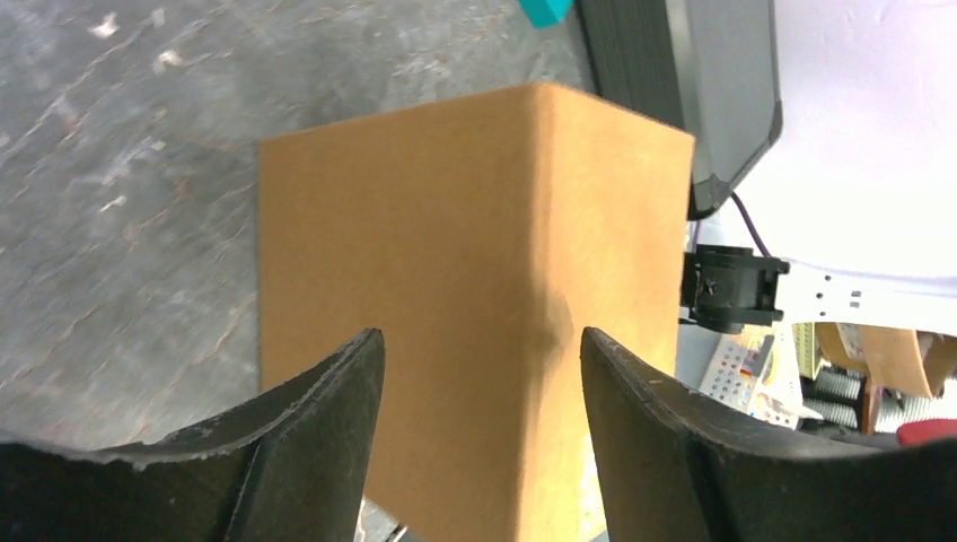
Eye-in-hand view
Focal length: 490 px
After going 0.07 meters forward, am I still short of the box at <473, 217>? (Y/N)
N

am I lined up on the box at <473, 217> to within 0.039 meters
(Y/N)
Y

